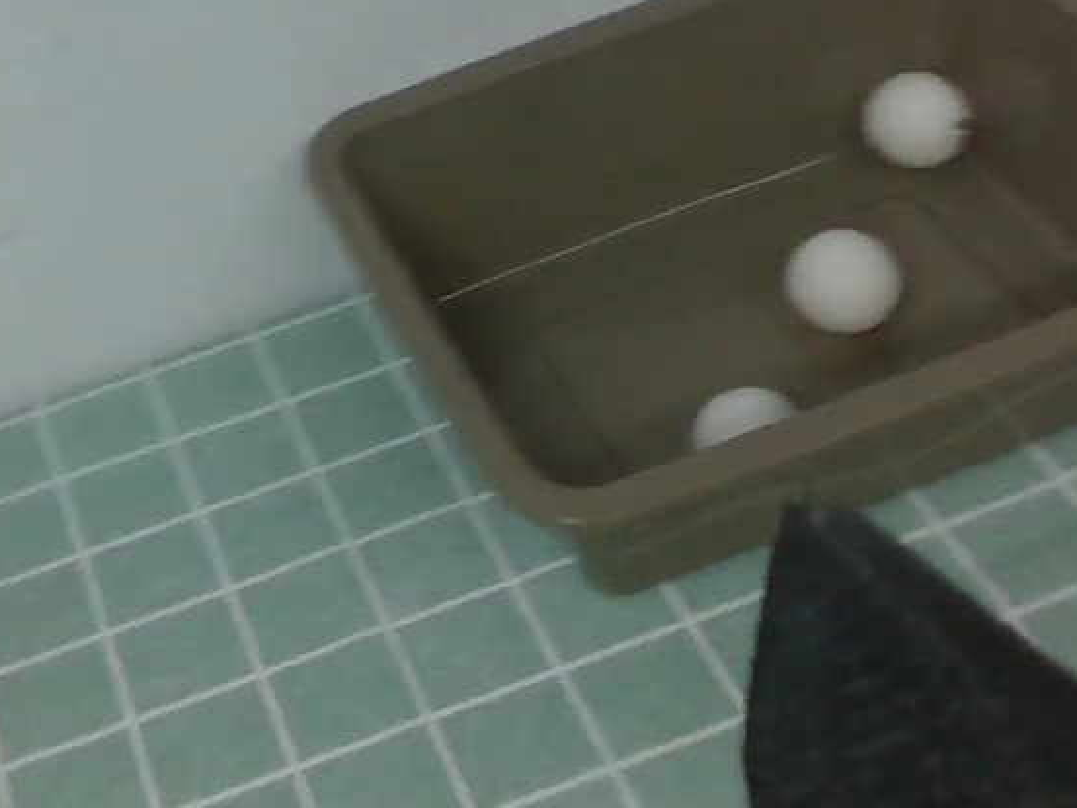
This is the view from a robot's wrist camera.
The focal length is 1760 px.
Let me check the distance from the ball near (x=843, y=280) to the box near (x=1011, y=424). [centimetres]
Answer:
Estimated: 7.9 centimetres.
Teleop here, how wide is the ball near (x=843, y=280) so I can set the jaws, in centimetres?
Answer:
It's about 4.3 centimetres across.
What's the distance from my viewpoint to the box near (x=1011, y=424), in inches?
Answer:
Estimated at 24.1 inches.
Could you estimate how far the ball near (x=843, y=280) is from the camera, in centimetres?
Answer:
Approximately 65.7 centimetres.
